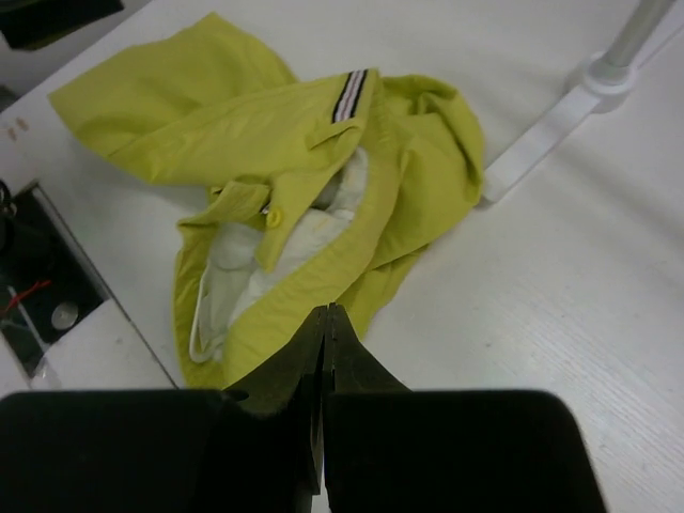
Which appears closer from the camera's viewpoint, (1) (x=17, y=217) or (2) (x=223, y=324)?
(2) (x=223, y=324)

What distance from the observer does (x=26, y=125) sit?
0.571 meters

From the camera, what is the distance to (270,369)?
89mm

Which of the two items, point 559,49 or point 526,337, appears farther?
point 559,49

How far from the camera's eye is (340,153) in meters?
0.328

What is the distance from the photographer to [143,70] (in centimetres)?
46.9

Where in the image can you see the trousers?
(294,323)

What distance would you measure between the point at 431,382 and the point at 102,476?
1.190 ft

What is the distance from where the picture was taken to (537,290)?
382 mm

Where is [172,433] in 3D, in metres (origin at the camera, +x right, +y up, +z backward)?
(-0.013, -0.013, -0.032)

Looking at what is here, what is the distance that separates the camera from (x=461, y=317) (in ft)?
1.259

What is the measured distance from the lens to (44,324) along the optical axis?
0.450m

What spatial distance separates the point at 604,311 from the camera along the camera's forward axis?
1.202 feet

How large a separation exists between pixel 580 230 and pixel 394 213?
178mm

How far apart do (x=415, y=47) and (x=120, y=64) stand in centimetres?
34.2

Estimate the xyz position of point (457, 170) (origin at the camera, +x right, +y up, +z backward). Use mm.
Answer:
(99, 78, -367)

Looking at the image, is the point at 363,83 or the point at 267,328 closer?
the point at 267,328

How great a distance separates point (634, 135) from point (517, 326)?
0.774 ft
